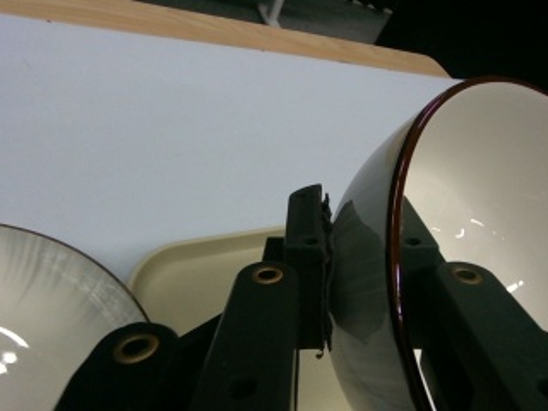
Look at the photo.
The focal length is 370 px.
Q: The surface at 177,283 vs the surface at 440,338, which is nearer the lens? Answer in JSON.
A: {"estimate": "surface at 440,338"}
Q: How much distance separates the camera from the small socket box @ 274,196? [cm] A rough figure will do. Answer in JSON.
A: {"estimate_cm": null}
